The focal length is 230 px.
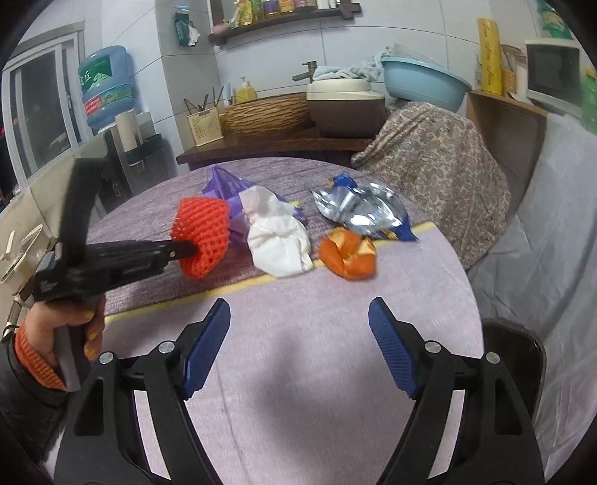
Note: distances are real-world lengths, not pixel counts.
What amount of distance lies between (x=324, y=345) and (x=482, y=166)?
0.747m

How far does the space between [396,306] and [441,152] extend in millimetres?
587

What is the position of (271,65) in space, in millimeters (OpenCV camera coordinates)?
(-137, -870, 883)

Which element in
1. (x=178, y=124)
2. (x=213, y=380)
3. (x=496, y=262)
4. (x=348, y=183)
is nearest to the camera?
(x=213, y=380)

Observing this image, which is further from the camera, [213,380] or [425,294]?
[425,294]

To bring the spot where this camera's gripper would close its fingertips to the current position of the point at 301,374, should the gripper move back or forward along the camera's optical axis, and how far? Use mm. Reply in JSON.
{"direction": "forward", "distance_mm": 29}

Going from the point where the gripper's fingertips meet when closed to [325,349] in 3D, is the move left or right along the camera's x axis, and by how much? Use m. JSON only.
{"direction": "right", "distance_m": 0.021}

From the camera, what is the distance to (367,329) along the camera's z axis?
0.594ft

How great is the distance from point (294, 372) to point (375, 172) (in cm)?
64.3

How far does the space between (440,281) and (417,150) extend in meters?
0.522

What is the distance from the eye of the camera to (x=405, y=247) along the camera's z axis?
0.250 meters

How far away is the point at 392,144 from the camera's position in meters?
0.594

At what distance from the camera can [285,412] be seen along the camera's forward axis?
0.444 ft

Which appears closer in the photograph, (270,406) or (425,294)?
(270,406)

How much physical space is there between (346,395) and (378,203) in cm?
20.6

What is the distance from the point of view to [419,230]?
10.58 inches

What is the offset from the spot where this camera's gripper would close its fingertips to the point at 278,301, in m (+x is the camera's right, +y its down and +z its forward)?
(-0.021, 0.021, 0.088)

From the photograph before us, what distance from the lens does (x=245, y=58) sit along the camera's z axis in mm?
875

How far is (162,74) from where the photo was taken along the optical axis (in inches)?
25.44

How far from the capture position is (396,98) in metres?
0.656

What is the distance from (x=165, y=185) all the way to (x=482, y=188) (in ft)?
3.141

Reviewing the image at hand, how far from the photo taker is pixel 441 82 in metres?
0.475

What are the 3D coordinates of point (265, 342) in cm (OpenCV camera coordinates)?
(-2.9, 8.7, 18.4)

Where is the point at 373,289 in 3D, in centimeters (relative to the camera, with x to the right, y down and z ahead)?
(7.3, 4.6, 21.3)

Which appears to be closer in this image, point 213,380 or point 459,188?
point 213,380

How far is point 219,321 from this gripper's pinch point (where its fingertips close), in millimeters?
51

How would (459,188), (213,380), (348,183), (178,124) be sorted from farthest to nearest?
1. (178,124)
2. (459,188)
3. (348,183)
4. (213,380)
